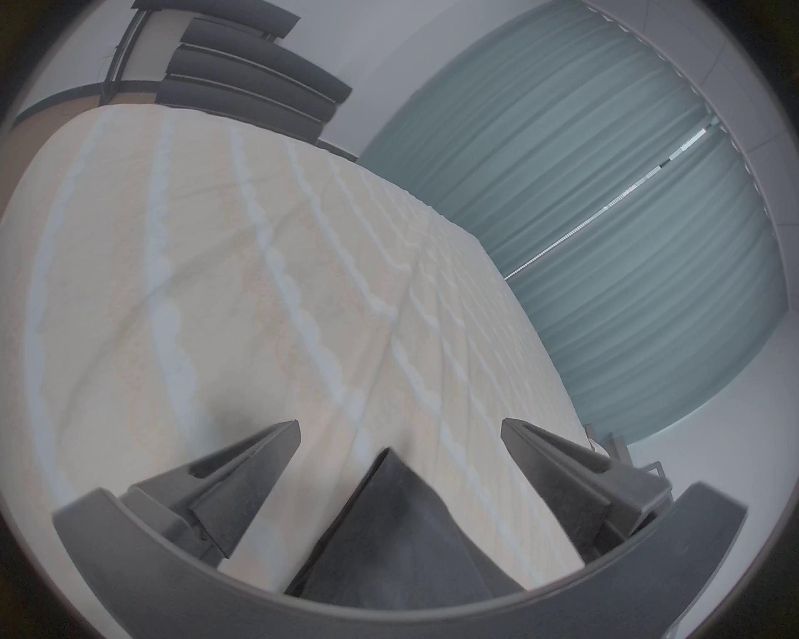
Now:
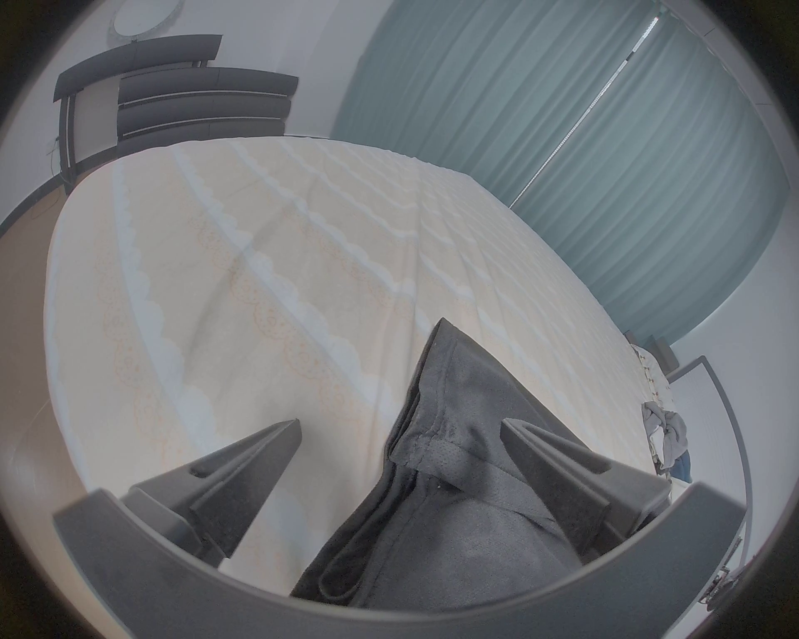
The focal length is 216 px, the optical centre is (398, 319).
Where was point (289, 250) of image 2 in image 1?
[209, 308]
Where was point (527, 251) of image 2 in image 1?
[513, 338]
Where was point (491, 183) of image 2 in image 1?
[493, 251]
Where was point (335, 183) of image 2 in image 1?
[324, 216]
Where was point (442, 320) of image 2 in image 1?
[388, 453]
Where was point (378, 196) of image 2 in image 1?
[370, 247]
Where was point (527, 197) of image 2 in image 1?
[524, 275]
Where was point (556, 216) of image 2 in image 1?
[547, 300]
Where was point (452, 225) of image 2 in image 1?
[444, 300]
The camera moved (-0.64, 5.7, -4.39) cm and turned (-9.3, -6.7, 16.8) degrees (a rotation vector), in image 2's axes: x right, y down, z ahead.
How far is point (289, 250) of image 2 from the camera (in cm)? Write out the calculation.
In image 1: (209, 308)
Lens distortion: too large to triangulate
Estimated depth ≈ 14.5 cm
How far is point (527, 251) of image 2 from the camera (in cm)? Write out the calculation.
In image 1: (513, 338)
Lens distortion: too large to triangulate
Estimated depth ≈ 52.7 cm
